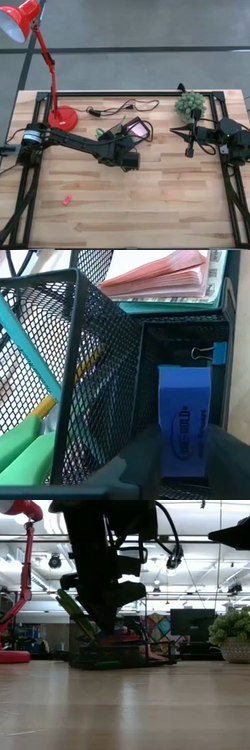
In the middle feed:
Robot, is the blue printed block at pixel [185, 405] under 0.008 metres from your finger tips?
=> No.
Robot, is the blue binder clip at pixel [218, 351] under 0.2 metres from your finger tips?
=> Yes.
